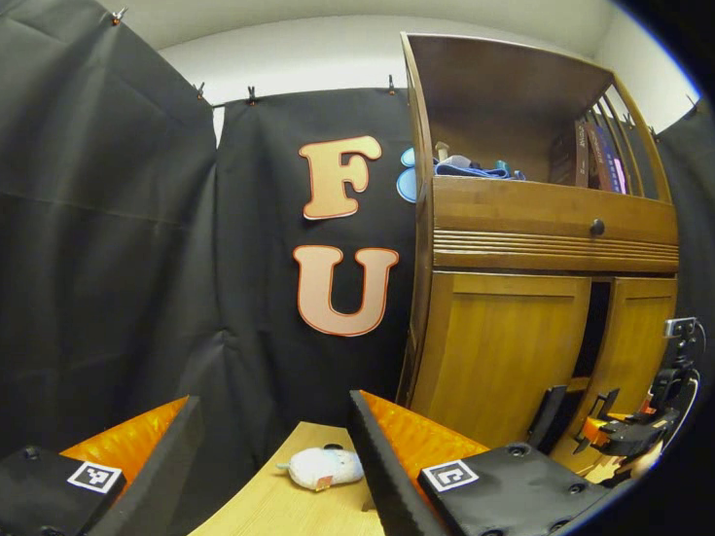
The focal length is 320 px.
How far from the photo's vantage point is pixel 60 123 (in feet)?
1.064

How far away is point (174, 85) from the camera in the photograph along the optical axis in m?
0.714

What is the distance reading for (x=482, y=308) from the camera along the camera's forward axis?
43.7 cm

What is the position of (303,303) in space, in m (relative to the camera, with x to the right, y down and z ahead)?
(-0.176, 0.131, 1.001)

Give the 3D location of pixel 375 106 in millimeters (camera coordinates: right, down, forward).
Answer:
(103, -681, 1036)

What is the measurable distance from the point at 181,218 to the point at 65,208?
449 mm

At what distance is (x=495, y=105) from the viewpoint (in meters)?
0.748

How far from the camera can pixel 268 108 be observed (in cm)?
106.2

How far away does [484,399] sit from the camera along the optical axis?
438mm

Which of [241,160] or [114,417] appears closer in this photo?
[114,417]

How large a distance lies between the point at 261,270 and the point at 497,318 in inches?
32.59

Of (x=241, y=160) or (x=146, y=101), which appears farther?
(x=241, y=160)

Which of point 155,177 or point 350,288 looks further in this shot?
point 350,288

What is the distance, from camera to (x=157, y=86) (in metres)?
0.621

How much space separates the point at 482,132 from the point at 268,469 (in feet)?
3.948

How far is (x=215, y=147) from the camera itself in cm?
104.5

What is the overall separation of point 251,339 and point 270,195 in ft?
1.935

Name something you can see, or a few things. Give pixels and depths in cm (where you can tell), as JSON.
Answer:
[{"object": "knob", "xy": [596, 227]}, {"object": "white plush toy", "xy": [324, 467], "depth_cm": 57.4}, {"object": "light wooden tabletop", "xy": [275, 535]}, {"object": "wooden shoe cabinet", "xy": [528, 224], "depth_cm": 42.4}]
